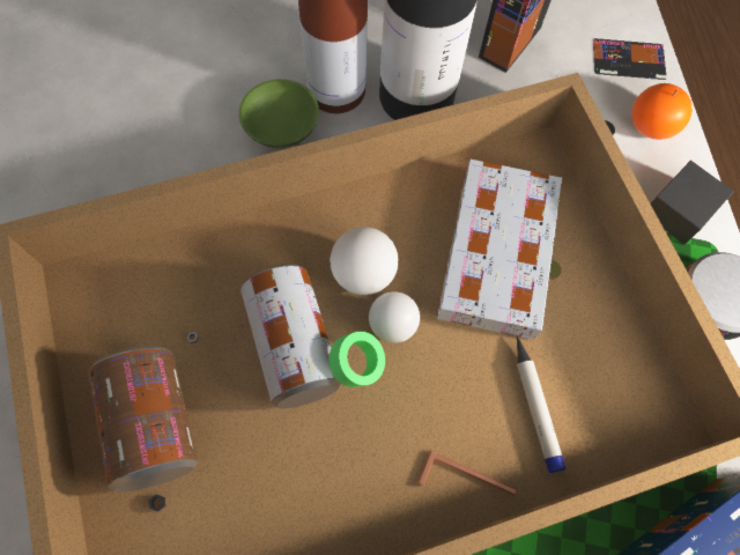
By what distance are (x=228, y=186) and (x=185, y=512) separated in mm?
308

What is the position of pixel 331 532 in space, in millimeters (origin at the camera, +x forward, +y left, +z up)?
(581, 34, -226)

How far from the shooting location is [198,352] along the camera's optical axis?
640 millimetres

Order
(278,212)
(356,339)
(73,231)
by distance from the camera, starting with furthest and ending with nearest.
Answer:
(278,212) → (73,231) → (356,339)

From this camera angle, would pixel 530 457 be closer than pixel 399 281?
Yes

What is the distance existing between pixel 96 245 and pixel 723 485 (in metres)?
0.633

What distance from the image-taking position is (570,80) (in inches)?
26.93

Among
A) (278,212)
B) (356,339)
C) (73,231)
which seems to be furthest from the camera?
(278,212)

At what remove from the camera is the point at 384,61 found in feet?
2.257

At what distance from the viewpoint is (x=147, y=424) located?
0.541 metres

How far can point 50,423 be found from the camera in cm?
57.3

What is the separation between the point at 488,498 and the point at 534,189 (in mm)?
311

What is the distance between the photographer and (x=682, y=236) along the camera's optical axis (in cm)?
68.9

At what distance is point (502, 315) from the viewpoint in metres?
0.625

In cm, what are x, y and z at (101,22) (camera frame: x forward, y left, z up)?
(79.4, 32.6, 30.9)

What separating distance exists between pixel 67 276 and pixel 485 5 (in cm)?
58.5

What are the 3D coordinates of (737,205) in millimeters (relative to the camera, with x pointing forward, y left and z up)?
(1608, -903, 178)

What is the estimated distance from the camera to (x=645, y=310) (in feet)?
2.186

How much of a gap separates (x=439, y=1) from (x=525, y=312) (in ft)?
0.965

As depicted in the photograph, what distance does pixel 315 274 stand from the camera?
673 millimetres

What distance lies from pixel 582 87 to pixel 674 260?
0.206 m

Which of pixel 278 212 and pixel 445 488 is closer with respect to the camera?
pixel 445 488

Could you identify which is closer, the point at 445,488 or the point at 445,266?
the point at 445,488
